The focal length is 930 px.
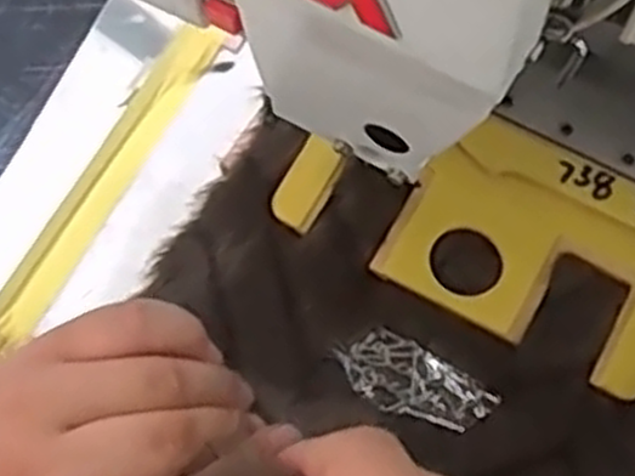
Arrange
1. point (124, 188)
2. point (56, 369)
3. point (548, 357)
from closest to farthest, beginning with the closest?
point (56, 369)
point (548, 357)
point (124, 188)

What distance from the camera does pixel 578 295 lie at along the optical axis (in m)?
0.42

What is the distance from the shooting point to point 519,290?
417mm

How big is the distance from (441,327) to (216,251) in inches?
4.16

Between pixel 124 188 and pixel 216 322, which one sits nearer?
pixel 216 322

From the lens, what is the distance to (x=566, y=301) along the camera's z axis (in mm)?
416

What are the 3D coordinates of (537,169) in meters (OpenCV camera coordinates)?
(0.101, -0.032, 0.434)

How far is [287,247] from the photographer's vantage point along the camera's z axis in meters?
0.43

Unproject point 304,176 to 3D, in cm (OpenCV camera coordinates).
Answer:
(-0.6, -2.9, 43.7)

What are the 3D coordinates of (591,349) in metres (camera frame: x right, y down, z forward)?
(0.117, 0.048, 0.406)

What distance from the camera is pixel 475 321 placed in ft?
1.35

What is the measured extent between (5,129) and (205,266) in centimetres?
13.1

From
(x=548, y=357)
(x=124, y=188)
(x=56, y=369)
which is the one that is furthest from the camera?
(x=124, y=188)

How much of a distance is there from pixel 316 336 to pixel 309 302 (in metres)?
0.02

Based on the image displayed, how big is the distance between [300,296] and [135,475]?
0.535 ft

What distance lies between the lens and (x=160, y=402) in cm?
27.6

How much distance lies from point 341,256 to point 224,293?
56mm

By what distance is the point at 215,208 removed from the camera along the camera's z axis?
43.2cm

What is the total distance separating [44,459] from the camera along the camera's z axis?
0.875 ft

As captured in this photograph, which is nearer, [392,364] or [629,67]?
[392,364]

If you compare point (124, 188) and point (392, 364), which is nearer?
point (392, 364)

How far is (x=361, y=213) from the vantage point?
43.0 cm

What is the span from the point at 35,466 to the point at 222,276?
6.47 inches
